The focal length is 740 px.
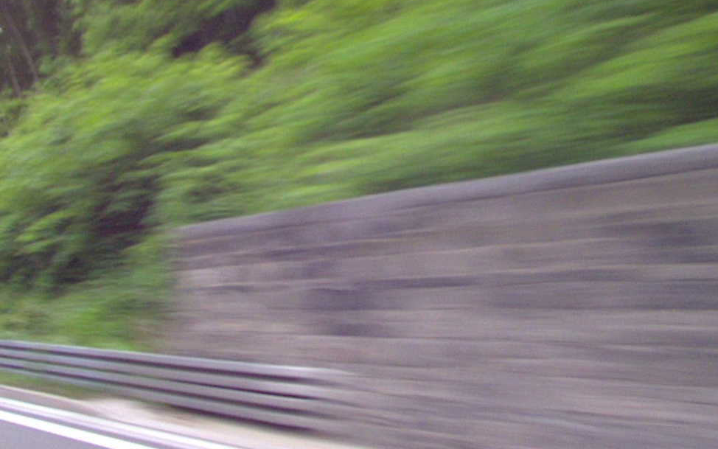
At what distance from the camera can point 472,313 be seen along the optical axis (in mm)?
6646

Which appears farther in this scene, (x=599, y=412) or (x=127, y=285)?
(x=127, y=285)

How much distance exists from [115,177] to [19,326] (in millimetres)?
4286

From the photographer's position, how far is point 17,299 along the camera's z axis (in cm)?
2130

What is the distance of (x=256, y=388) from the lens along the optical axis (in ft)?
27.9

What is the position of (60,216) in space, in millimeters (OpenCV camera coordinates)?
(-7667, -174, 18908)

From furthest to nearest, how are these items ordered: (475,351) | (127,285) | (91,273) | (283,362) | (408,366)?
(91,273) → (127,285) → (283,362) → (408,366) → (475,351)

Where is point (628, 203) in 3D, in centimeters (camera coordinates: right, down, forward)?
(209, -15, 577)

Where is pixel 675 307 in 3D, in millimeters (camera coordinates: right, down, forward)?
(2368, 612, 5485)

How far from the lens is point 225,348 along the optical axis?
9256 mm

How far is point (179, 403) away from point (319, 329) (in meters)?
2.87

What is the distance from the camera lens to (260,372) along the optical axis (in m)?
8.50

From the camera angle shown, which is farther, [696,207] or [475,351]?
[475,351]

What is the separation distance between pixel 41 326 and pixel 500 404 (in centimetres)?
1402

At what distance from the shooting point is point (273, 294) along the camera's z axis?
871 centimetres

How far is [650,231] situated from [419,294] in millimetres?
2251

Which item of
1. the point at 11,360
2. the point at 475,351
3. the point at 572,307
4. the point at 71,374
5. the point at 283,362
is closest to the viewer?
the point at 572,307

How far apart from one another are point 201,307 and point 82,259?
10.2m

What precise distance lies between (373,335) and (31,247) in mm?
15678

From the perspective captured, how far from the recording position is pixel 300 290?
828 centimetres

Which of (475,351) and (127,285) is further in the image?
(127,285)

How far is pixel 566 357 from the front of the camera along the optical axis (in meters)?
6.03

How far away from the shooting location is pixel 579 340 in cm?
589
